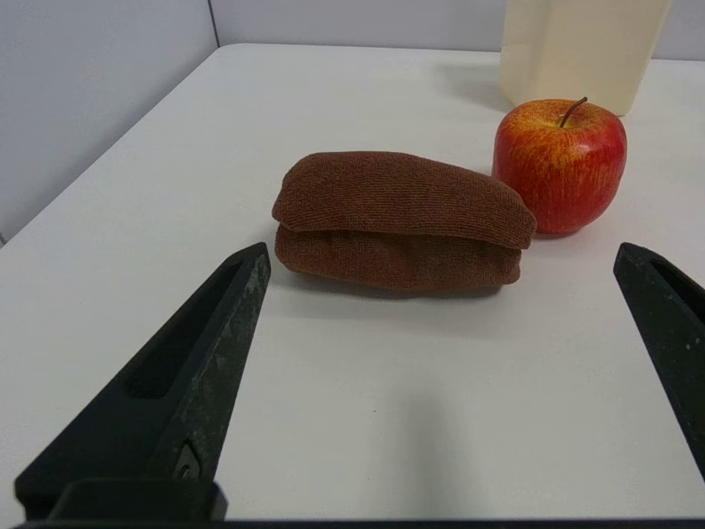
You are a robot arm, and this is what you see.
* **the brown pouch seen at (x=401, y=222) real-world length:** 0.119m
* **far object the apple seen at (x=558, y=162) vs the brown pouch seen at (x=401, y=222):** the apple
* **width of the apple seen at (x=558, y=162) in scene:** 0.073m
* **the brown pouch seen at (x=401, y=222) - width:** 0.067m
